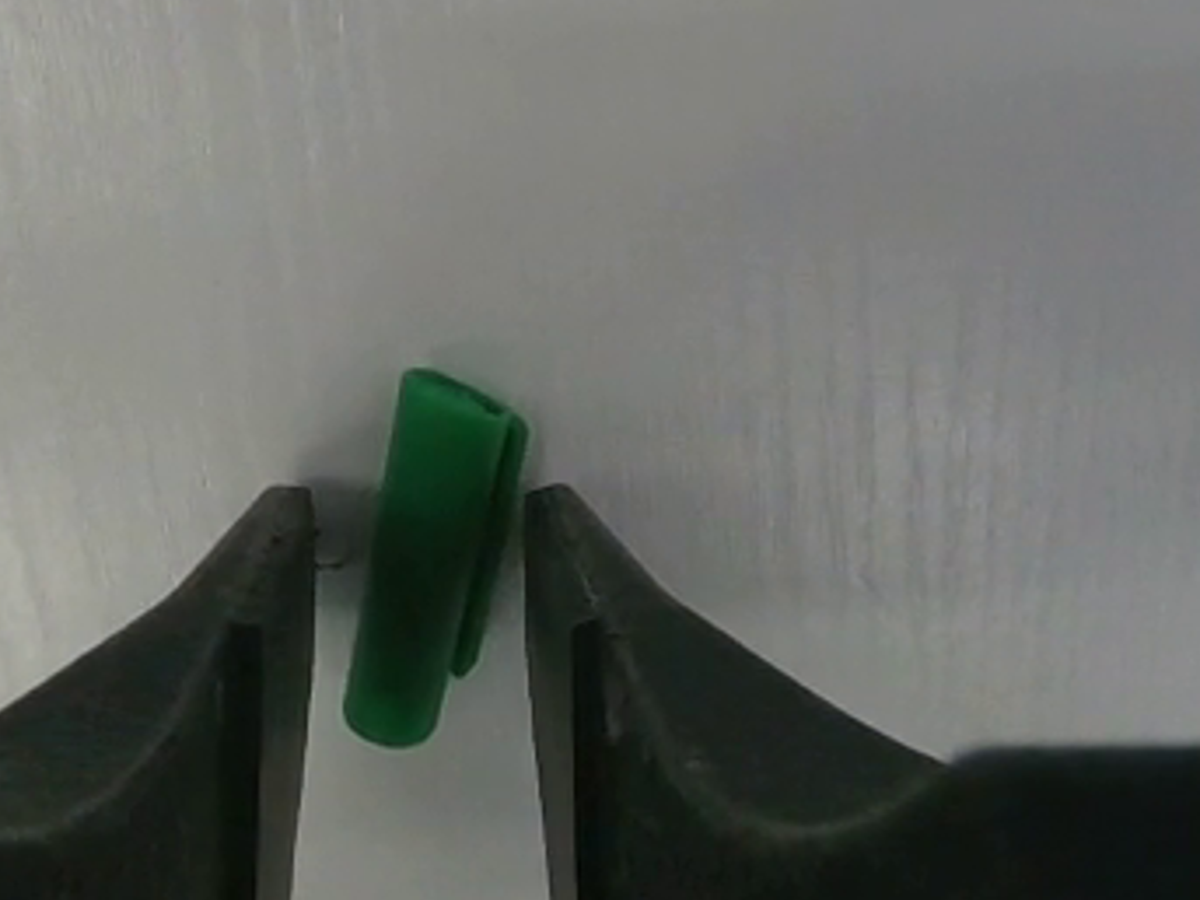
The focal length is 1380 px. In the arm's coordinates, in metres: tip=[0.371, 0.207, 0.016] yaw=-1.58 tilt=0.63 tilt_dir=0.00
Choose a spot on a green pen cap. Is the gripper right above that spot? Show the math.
Green pen cap: at (432, 555)
Spot straight below the gripper: (418, 515)
Error right in the image ≈ 0.001 m
Error up in the image ≈ -0.002 m
Image right, in the arm's axes = (cos(yaw), sin(yaw)) = (cos(-1.58), sin(-1.58)) = (-0.009, -1.000)
Image up, in the arm's axes = (-sin(yaw), cos(yaw)) = (1.000, -0.009)
Move = error right * image right + error up * image up = 0.001 * (-0.009, -1.000) + (-0.002) * (1.000, -0.009) = (-0.002, -0.001) m
New position = tip + move = (0.371, 0.207) + (-0.002, -0.001) = (0.369, 0.206) m
Distance to move = sqrt((-0.002)^2 + (-0.001)^2) = 0.002 m
Lined up (within 0.02 m)? 0.002 < 0.02, so yes
